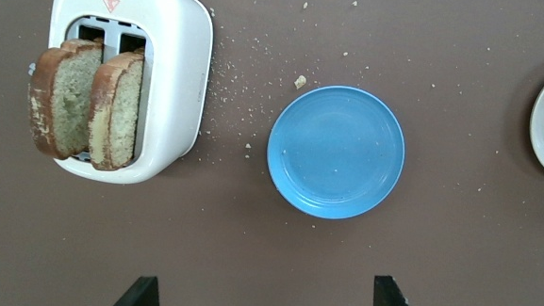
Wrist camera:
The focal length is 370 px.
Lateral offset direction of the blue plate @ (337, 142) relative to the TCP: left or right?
right
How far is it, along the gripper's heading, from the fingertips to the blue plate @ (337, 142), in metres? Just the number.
0.381
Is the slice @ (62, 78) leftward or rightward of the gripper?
left
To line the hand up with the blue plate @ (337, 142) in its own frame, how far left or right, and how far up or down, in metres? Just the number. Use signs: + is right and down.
0.078, -0.035
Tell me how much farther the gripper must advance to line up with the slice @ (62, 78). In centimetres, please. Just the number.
15.8
